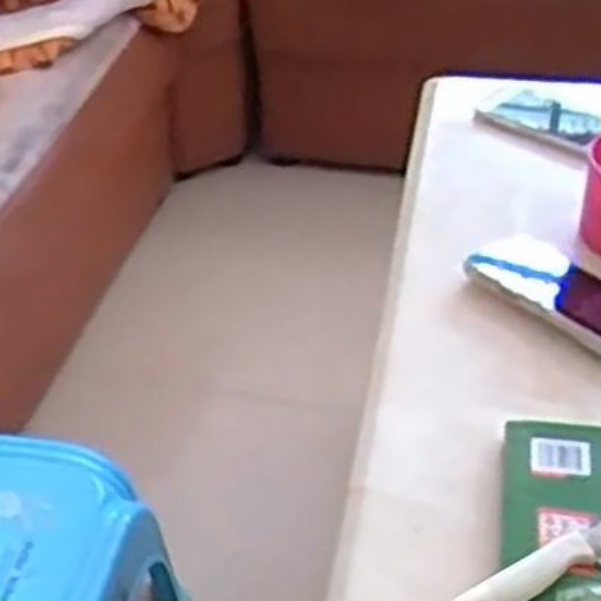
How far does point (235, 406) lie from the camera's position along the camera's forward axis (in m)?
1.538

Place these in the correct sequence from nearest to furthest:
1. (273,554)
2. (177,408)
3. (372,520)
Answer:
(372,520), (273,554), (177,408)

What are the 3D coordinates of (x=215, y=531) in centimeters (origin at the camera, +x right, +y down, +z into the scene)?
(-11.5, 31.5, 150.0)

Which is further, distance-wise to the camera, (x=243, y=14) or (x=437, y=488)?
(x=243, y=14)

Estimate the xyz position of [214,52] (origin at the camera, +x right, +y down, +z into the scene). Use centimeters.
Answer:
(-12.9, -37.1, 167.0)

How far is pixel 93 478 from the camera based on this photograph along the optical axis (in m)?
0.998

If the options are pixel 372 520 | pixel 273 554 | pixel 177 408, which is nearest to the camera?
pixel 372 520

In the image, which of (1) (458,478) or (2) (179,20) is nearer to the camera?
(1) (458,478)

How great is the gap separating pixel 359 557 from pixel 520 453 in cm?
11.8

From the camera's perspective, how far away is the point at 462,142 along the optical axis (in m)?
1.030

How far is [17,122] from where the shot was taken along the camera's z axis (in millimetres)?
1207

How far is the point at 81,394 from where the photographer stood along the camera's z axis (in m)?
1.674

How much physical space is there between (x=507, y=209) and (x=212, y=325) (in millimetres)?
759

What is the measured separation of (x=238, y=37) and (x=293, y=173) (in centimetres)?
21.8

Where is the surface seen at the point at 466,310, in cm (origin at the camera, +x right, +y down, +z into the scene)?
(11.9, 0.7, 79.5)

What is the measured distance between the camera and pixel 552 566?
22.99 inches

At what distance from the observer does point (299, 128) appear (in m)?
1.627

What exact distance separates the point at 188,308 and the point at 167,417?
0.550 ft

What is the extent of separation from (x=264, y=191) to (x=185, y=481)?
0.442 meters

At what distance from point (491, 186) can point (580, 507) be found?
1.310 ft

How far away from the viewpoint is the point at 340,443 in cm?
139.3

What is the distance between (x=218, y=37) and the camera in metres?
1.653
